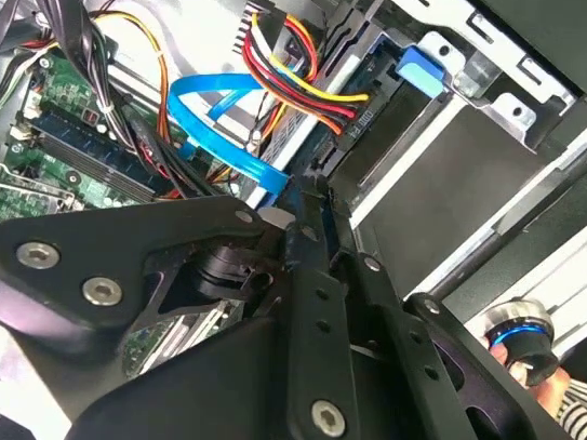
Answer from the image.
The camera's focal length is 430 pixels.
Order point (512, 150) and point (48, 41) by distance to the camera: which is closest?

point (512, 150)

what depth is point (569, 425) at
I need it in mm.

about 680 mm

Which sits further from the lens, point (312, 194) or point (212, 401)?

point (312, 194)

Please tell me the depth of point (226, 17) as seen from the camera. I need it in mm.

about 286 mm

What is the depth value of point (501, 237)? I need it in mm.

about 169 mm

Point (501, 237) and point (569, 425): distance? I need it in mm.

about 704 mm

